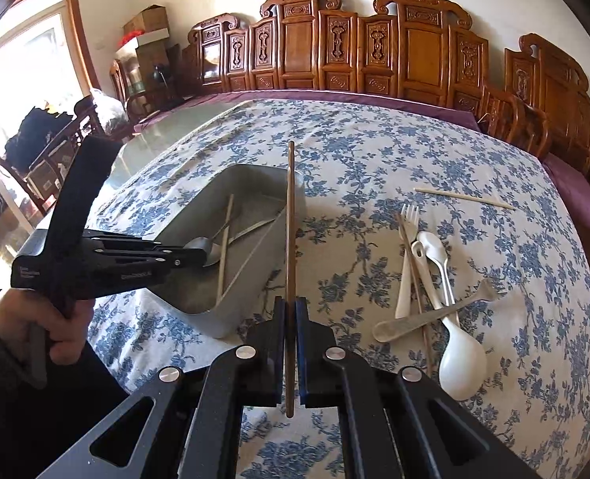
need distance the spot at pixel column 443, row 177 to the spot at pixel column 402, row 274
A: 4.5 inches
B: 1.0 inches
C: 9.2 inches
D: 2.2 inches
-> C
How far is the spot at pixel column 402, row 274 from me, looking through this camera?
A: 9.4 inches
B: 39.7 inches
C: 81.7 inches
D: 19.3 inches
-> A
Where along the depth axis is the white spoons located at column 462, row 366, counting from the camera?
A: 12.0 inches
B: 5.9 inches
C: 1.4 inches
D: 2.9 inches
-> B
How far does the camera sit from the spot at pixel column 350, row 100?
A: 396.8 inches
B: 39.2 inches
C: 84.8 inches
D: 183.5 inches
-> B
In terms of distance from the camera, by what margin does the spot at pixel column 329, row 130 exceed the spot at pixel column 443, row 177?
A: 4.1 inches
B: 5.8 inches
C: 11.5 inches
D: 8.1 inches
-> B
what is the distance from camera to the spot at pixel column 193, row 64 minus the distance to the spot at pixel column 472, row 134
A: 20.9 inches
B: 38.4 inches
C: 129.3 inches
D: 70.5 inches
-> B
